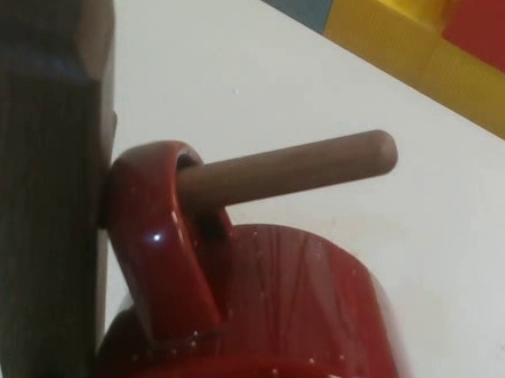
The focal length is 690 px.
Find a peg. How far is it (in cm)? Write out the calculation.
Position in the image: (294, 169)
Edges: (178, 192), (396, 149)
Size in the image = √((396 − 178)² + (192 − 149)²) = 222 px
True size ≈ 4.4 cm
Distance from the camera = focal length × true size ÷ size in the image = 690 × 4.4 ÷ 222 = 13.7 cm
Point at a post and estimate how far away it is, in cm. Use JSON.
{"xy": [41, 187], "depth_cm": 12.3}
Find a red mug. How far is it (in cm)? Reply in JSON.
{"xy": [294, 324], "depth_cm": 13.9}
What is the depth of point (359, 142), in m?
0.133
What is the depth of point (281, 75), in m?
0.599
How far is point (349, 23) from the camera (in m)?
0.922
